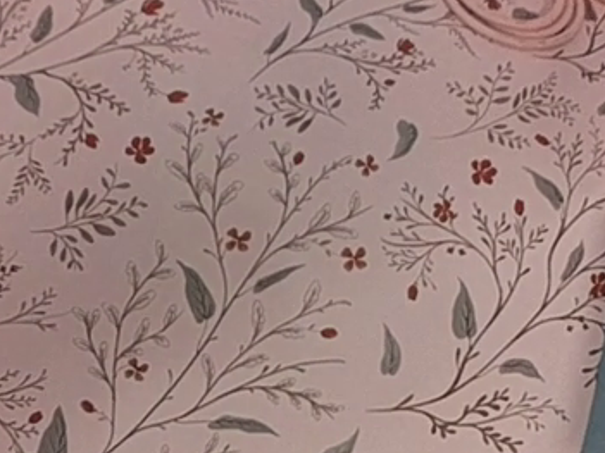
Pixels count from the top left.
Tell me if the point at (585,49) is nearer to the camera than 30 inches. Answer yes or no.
Yes.

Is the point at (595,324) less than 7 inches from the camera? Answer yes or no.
No.

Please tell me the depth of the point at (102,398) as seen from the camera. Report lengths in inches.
The distance between the lens and the point at (102,398) is 11.2 inches.

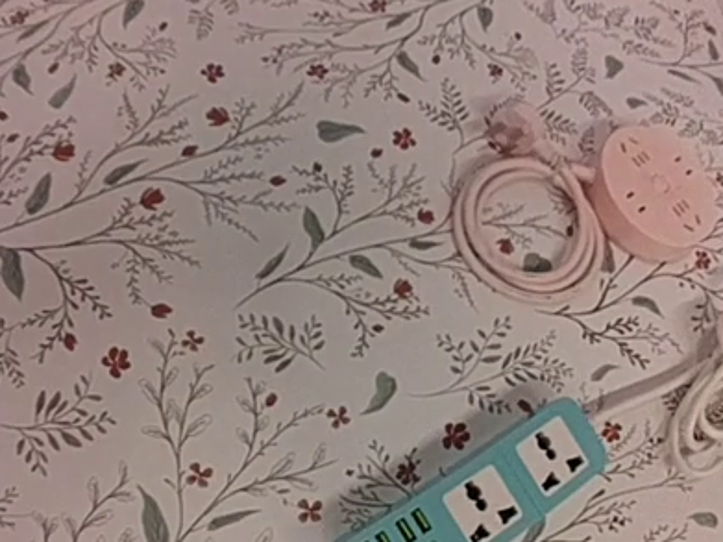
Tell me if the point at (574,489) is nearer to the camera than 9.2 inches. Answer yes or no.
No.

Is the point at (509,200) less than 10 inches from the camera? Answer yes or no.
No.

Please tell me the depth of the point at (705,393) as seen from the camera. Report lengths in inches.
The distance between the lens and the point at (705,393) is 14.2 inches.

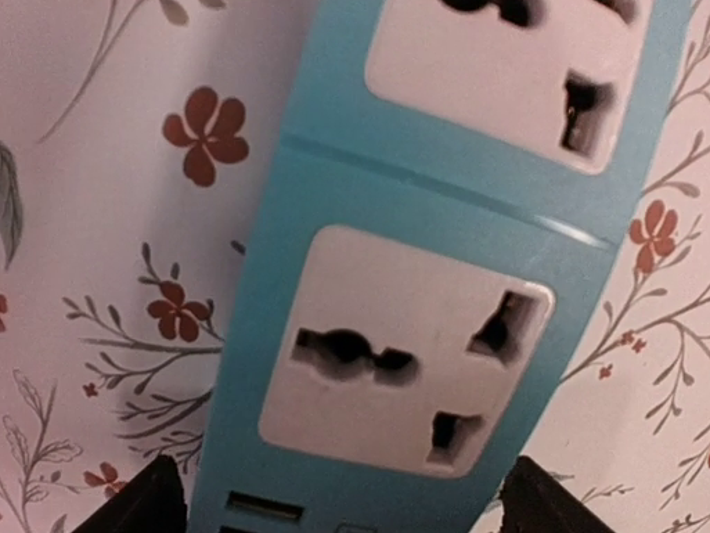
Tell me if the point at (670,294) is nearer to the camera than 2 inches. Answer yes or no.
No.

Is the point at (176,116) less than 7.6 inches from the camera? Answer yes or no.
Yes.

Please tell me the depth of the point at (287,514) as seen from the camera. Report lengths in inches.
The distance between the lens and the point at (287,514) is 2.8 inches.

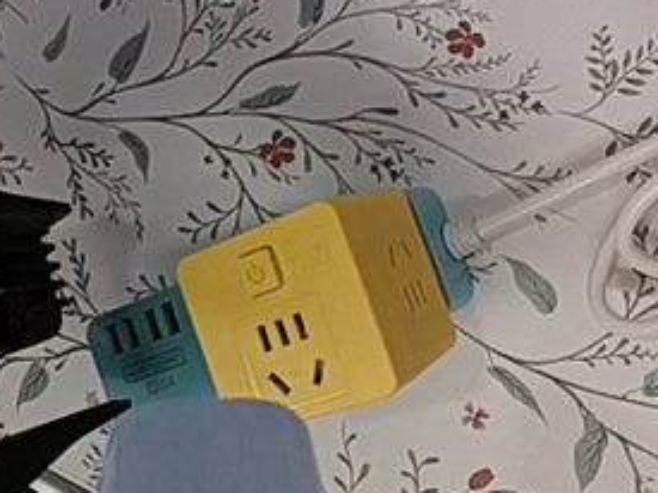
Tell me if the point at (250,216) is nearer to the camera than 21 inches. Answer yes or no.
Yes.

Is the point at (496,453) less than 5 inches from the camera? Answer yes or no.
No.

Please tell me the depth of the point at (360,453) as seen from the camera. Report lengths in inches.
The distance between the lens and the point at (360,453) is 13.1 inches.

